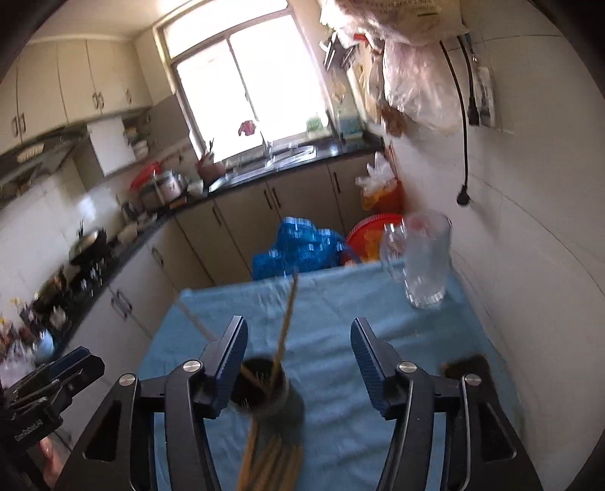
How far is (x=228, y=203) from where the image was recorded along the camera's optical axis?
4.633 feet

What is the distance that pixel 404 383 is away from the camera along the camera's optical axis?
6.9cm

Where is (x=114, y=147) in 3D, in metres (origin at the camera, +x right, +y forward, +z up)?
(-1.333, 1.131, 0.823)

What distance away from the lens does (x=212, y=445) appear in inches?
10.29

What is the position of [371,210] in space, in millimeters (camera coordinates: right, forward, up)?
(375, 1132, 258)

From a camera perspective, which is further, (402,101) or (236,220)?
(236,220)

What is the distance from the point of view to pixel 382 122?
750mm

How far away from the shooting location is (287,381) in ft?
0.79

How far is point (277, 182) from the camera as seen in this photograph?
4.303ft

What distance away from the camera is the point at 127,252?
3.467ft

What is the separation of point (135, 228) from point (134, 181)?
61.3 centimetres

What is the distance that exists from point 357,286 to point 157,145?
2.13m

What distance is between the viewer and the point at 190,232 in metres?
1.55

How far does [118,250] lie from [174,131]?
1161 millimetres

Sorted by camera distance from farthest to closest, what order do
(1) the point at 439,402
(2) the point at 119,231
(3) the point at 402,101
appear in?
(2) the point at 119,231 > (3) the point at 402,101 > (1) the point at 439,402

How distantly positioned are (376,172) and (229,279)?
135.0 centimetres

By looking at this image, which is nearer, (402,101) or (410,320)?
(410,320)

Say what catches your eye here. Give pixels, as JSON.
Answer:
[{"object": "clear glass mug", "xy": [427, 260]}]
